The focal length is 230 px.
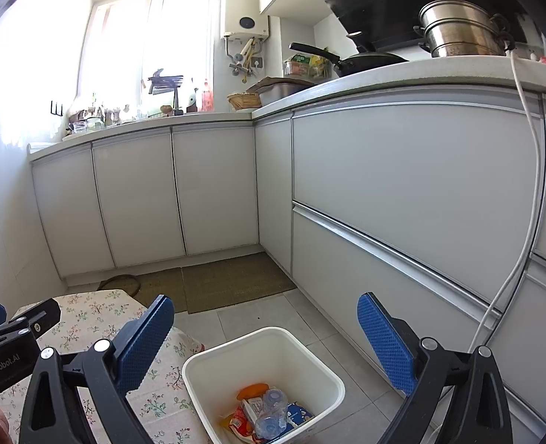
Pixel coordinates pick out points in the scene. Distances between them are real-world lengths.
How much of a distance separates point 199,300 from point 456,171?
3.188ft

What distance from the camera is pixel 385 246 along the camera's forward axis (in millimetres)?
444

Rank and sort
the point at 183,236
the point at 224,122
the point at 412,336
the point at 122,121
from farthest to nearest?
1. the point at 122,121
2. the point at 183,236
3. the point at 224,122
4. the point at 412,336

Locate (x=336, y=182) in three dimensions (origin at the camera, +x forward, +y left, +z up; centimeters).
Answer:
(57.9, -16.5, 10.5)

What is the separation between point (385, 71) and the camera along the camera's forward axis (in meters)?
0.33

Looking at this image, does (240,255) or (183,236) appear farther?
(240,255)

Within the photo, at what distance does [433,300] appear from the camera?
12.98 inches

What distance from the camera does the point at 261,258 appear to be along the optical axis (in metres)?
1.25

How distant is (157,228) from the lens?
3.322 feet

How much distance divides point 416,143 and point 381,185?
4.93 inches

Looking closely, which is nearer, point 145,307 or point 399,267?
point 399,267

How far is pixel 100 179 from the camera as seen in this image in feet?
2.71

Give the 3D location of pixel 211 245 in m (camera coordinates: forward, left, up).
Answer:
(1.158, 0.318, -0.120)

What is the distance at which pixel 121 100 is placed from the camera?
47.42 inches

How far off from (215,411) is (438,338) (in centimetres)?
51.3

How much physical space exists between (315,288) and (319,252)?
0.14m

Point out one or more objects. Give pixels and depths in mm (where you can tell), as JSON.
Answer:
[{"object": "black long-handled wok", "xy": [366, 58], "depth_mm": 565}, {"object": "rectangular steel tray", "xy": [285, 89], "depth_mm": 804}, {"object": "white wall-mounted water heater", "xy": [246, 23]}, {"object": "pale stone-look worktop", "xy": [399, 72], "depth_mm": 298}, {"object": "stacked stainless-steel steamer pot", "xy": [462, 28]}, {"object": "bin", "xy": [270, 362], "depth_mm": 442}]

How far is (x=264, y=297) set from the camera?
0.94 metres
